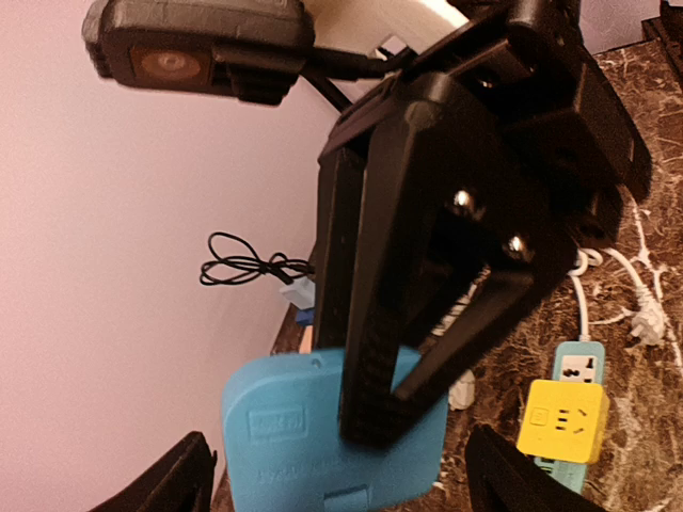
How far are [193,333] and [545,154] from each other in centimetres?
63.3

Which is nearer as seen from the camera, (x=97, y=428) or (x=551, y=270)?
(x=551, y=270)

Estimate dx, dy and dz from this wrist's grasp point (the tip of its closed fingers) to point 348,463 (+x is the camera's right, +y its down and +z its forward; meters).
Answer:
(0.002, 0.001, -0.005)

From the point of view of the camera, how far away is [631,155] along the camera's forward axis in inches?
2.46

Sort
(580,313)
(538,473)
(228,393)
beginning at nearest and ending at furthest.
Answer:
(538,473) → (228,393) → (580,313)

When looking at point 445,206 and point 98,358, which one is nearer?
point 445,206

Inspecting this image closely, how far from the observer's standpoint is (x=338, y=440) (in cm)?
8.5

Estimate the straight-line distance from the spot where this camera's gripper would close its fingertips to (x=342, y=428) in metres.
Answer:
0.017

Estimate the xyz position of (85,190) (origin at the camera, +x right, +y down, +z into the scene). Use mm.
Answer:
(-407, -111, 503)

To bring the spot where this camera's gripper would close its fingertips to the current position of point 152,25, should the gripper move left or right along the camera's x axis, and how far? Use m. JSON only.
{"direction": "left", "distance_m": 0.039}

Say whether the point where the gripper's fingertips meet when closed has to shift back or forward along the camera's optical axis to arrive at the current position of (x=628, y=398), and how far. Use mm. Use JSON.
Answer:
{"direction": "forward", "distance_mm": 149}

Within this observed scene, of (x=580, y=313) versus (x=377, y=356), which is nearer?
(x=377, y=356)

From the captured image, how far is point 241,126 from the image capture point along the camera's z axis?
2.348ft

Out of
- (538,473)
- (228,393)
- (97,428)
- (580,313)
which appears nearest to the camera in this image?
(538,473)

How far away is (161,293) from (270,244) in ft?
0.801

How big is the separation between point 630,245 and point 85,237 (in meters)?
0.749

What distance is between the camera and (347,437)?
8.2 centimetres

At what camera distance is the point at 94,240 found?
51.0 centimetres

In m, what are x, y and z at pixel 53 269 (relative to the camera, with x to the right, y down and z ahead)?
(-0.438, 0.018, 0.460)

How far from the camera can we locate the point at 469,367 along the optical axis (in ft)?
0.285

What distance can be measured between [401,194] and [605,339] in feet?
1.142

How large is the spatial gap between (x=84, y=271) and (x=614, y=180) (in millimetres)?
632

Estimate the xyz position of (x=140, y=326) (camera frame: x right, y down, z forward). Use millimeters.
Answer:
(-321, 116, 547)

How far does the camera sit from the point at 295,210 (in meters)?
0.784

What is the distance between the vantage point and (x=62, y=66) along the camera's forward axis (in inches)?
18.31

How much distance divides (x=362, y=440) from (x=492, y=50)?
0.303 feet

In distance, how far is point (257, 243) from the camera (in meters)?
0.717
